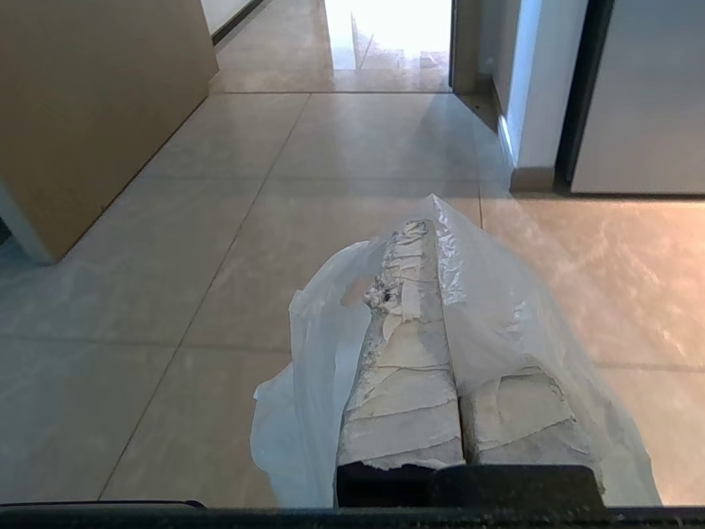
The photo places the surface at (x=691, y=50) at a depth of 0.97 metres.
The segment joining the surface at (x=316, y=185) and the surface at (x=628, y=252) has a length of 0.84 metres.
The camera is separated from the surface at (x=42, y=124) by 1.16 metres.
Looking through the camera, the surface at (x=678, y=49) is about 0.97 metres away.
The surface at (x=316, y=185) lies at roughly 1.39 metres from the camera.
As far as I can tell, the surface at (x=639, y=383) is 0.82 metres from the camera.
